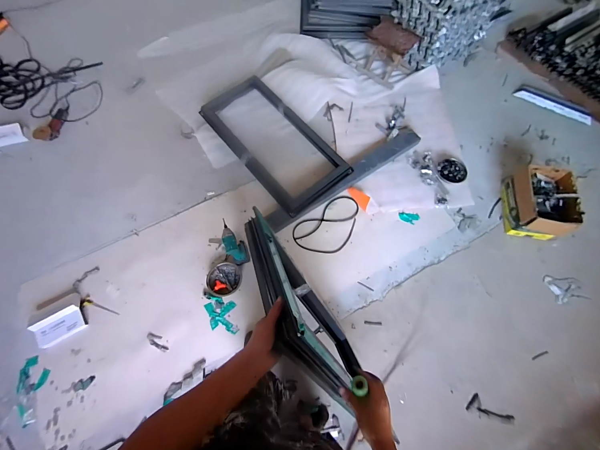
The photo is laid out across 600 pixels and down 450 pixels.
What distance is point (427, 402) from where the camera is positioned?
4.222 feet

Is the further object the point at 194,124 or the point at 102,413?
the point at 194,124

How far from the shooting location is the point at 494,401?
1.271 m

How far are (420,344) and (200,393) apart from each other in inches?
49.97

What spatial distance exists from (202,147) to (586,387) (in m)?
2.380

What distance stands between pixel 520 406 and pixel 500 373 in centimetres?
13.8

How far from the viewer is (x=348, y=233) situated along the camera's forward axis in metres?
1.625

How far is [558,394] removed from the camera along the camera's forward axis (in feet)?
4.109

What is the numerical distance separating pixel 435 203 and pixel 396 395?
1092mm

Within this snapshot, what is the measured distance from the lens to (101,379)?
1.331m

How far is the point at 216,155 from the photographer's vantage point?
1766 millimetres

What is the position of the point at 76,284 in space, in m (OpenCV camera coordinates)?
(-1.171, 0.311, 1.440)

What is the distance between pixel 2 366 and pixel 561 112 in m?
3.780

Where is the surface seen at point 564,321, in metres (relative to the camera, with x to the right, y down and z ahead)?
(1.349, 0.494, 1.404)

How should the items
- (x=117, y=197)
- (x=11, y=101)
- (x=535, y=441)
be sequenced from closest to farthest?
(x=535, y=441) < (x=117, y=197) < (x=11, y=101)

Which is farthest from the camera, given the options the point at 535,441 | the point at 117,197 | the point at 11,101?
the point at 11,101

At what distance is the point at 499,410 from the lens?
4.107ft

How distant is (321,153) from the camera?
172.7 cm

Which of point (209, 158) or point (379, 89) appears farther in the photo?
point (379, 89)

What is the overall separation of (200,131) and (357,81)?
1.213m

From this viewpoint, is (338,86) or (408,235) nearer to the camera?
(408,235)

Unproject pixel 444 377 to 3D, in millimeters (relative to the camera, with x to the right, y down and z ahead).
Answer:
(696, 736, 1325)

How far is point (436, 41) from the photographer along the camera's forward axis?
77.03 inches
